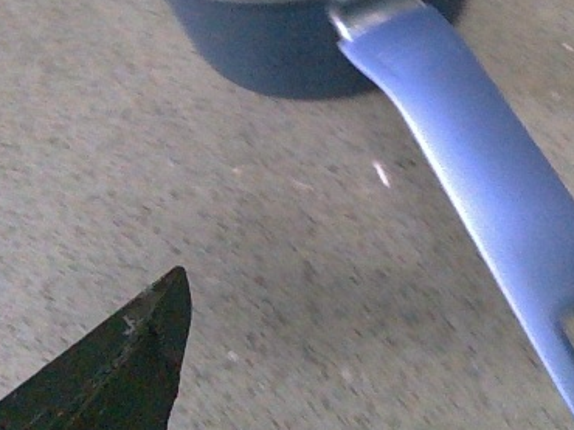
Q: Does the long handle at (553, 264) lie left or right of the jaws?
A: right
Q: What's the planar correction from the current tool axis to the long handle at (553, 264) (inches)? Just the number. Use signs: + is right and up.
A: [1.5, -1.4]
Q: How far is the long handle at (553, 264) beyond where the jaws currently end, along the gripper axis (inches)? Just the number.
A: 1.9
